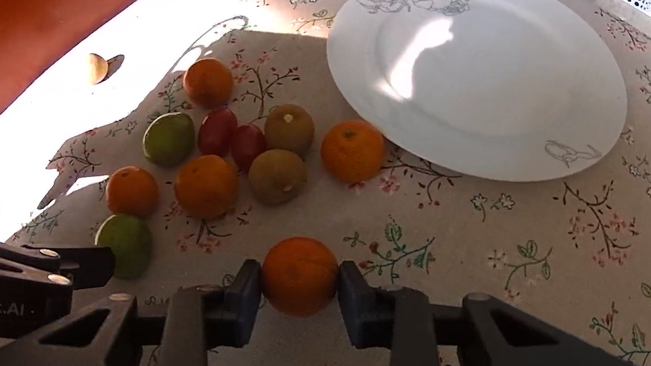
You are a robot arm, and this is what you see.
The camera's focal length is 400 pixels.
Which half, top or bottom, does the floral cloth at pixel column 619, row 252 occupy after the frame is given a three-quarter turn anticlockwise?
Answer: Bottom
If you guide a person facing the camera toward the green fruit at pixel column 124, row 235 by clock directions, with 12 straight ahead, is it closer to 3 o'clock or 9 o'clock?
Answer: 3 o'clock
